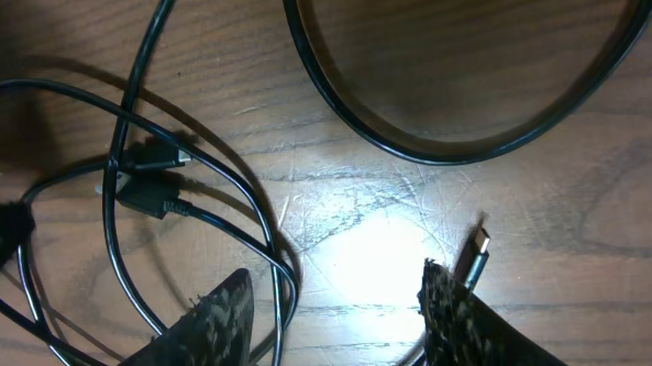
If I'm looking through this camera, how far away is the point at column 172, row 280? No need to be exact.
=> 17 centimeters
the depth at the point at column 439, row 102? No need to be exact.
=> 13 centimeters
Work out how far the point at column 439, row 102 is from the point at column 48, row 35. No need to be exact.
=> 16 centimeters
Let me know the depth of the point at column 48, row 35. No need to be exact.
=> 15 centimeters
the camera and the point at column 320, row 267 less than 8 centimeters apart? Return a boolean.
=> False
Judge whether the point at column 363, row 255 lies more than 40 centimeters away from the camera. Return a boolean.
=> False
